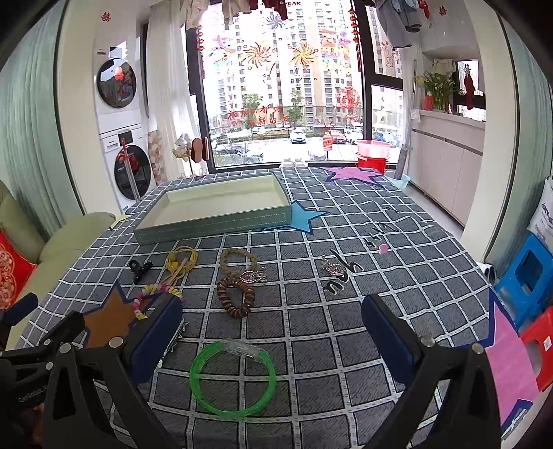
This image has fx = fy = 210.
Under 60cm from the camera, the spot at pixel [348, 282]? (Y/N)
Y
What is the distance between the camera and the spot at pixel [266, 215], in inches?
about 13.7in
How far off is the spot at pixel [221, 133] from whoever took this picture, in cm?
about 207.6cm
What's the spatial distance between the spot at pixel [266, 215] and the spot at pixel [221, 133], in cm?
about 210.6cm
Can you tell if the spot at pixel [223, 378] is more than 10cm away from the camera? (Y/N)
Y
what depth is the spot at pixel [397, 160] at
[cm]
about 184.1cm
